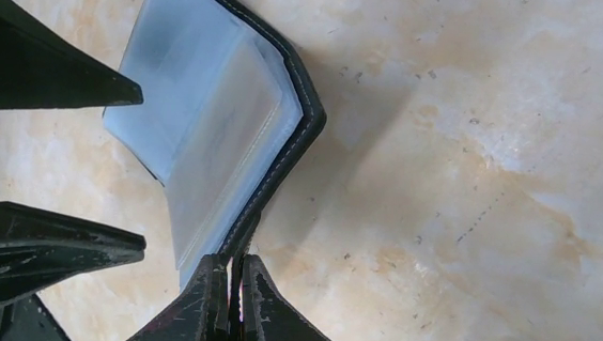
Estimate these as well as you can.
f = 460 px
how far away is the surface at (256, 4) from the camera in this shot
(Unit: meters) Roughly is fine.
Estimated at 0.21 m.
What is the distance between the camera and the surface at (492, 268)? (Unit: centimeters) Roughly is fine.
Roughly 17 cm from the viewpoint.
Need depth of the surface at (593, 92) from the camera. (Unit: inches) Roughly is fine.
Depth: 6 in.
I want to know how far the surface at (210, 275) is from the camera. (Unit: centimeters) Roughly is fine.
That's 12 cm.
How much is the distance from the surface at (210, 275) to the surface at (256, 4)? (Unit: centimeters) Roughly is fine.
Estimated: 14 cm.
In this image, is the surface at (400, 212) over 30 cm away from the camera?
No.
